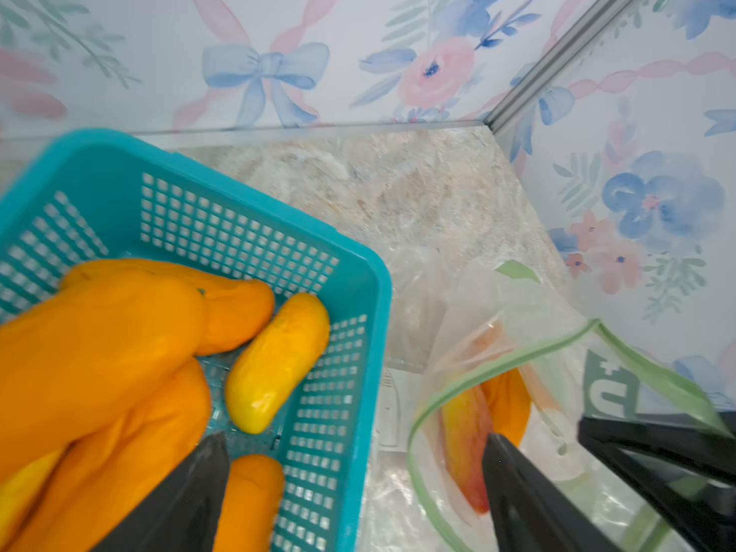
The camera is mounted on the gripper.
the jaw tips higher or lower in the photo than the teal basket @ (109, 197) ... lower
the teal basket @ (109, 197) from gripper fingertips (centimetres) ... 27.0
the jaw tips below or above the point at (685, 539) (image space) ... above
